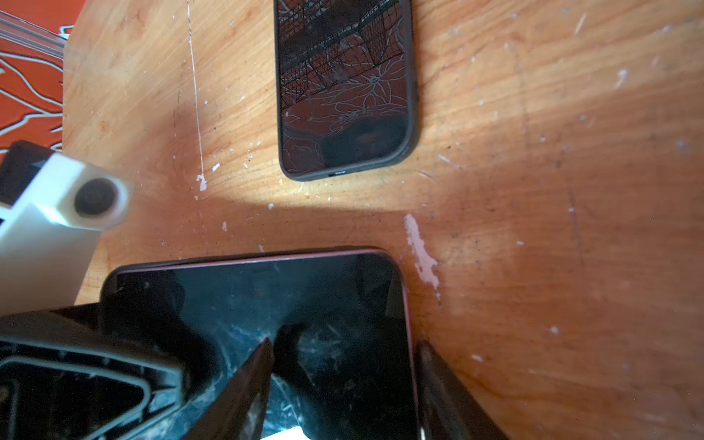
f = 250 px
(1) The spot at column 242, row 27 is how far from the camera?
[A] 29.0 cm [B] 16.9 cm
Solution: [B] 16.9 cm
(2) If you stretched a string from the spot at column 480, row 29 straight to the spot at column 242, row 27, how long would it be?
[A] 15.4 cm [B] 8.7 cm
Solution: [A] 15.4 cm
(3) distance camera the spot at column 480, row 29
[A] 8.9 cm [B] 17.9 cm
Solution: [A] 8.9 cm
(4) Could you estimate how far the spot at column 418, row 269 is from the camera?
[A] 9.9 cm [B] 5.0 cm [C] 3.6 cm [D] 7.0 cm
Solution: [A] 9.9 cm
(5) Tell me the distance between the camera and the spot at column 431, row 138.
[A] 9.7 cm [B] 6.2 cm [C] 15.4 cm [D] 24.4 cm
Solution: [A] 9.7 cm
(6) What distance is there between the spot at column 431, row 138 and the spot at column 387, row 98?
[A] 22.3 cm [B] 2.3 cm [C] 10.4 cm [D] 4.8 cm
Solution: [B] 2.3 cm
